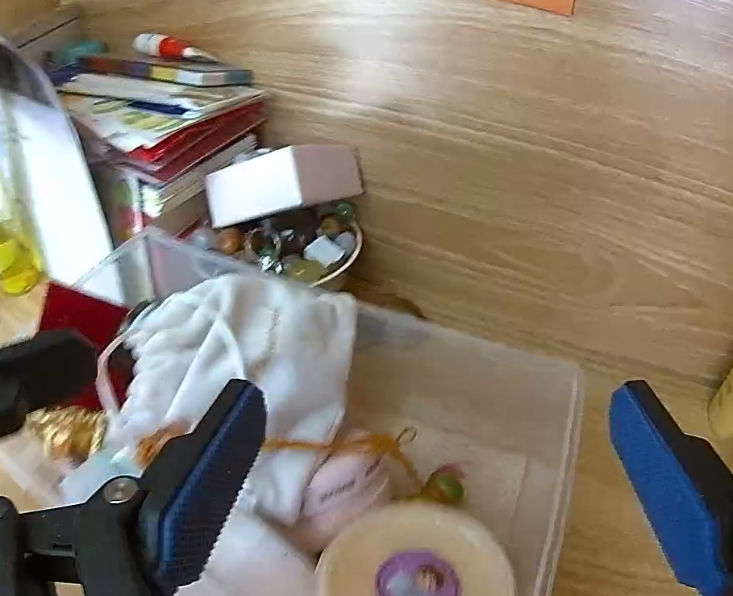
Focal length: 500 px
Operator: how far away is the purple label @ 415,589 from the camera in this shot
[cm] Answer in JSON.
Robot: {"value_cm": 14.6}
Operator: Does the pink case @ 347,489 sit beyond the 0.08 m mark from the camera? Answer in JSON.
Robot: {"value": true}
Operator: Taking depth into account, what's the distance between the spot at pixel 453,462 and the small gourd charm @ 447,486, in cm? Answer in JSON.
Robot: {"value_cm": 3.7}
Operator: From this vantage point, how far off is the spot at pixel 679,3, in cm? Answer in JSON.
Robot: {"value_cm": 18.0}
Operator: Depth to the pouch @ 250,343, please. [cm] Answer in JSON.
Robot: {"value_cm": 18.1}
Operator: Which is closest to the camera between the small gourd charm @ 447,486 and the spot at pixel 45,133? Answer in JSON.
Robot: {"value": "small gourd charm @ 447,486"}
